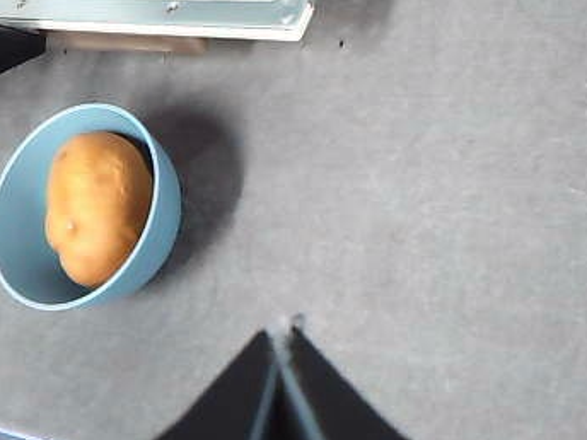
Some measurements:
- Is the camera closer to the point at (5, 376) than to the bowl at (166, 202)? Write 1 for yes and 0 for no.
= 0
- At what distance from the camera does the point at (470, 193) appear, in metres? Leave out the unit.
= 0.389
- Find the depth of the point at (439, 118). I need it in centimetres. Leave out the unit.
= 40.8
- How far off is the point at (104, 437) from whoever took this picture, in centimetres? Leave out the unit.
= 44.3
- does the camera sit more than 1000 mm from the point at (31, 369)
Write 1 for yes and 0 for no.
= 0
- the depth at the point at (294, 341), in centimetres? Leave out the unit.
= 12.4
